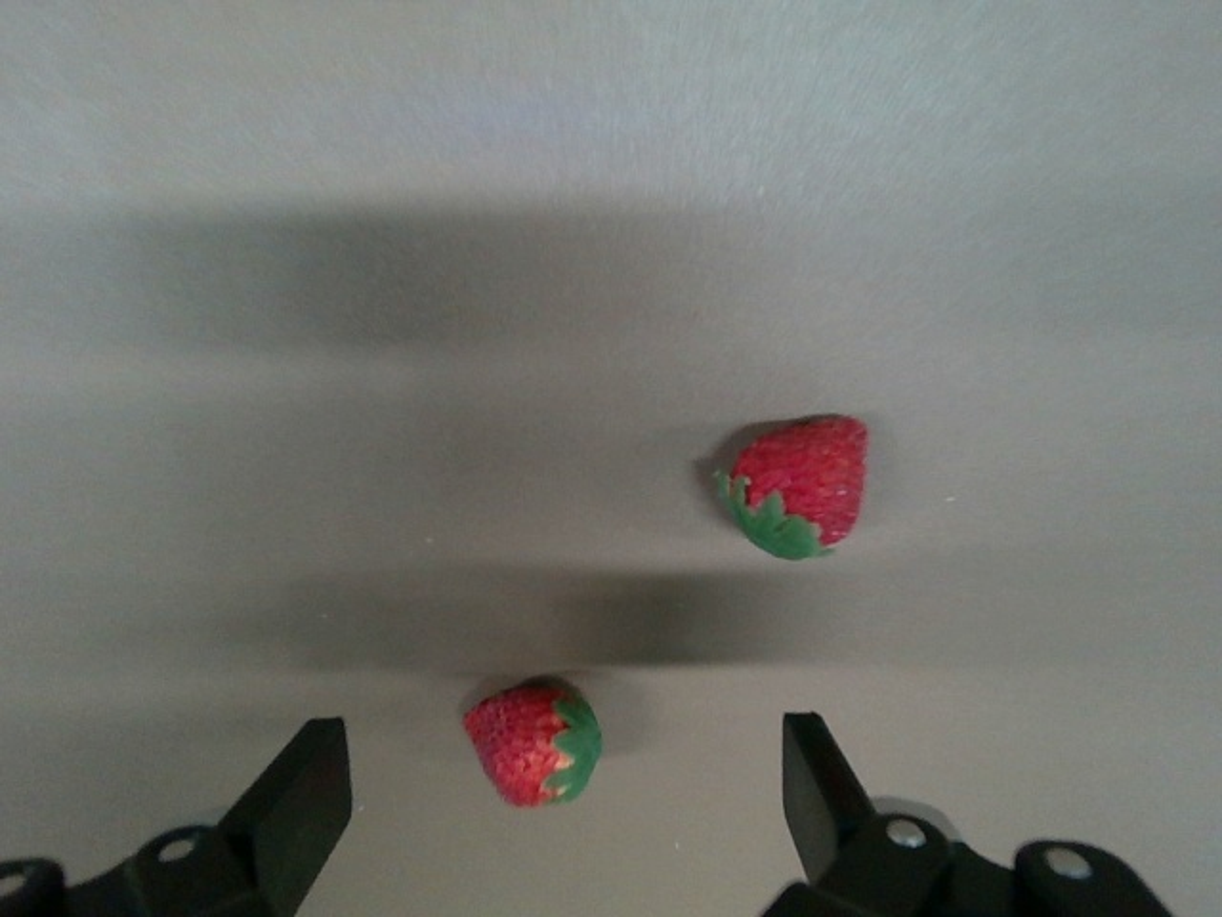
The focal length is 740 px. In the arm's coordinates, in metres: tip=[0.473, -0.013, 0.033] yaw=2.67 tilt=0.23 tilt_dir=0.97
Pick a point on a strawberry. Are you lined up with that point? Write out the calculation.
Strawberry: pixel (535, 744)
Where the gripper would land: (579, 623)
Offset right in the image ≈ -0.011 m
Offset up in the image ≈ -0.023 m
Image right, in the arm's axes = (cos(yaw), sin(yaw)) = (cos(2.67), sin(2.67)) = (-0.891, 0.454)
Image up, in the arm's axes = (-sin(yaw), cos(yaw)) = (-0.454, -0.891)
Move = offset right × image right + offset up × image up = -0.011 × (-0.891, 0.454) + (-0.023) × (-0.454, -0.891) = (0.020, 0.015) m
Target = tip + move = (0.473, -0.013) + (0.020, 0.015) = (0.493, 0.002) m
Length of the move = √(0.020² + 0.015²) = 0.025 m
Lined up (within 0.02 m)? 0.025 ≥ 0.02, so no
